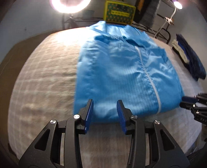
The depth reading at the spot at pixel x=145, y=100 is 13.7 cm.
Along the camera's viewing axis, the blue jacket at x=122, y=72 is 17.1 cm out.
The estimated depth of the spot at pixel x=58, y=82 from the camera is 16.4 cm.
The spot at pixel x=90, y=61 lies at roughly 17.2 cm from the camera.
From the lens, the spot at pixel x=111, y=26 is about 34.3 cm away.
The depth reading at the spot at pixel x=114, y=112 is 11.7 cm.
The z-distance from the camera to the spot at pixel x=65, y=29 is 67.0 cm.
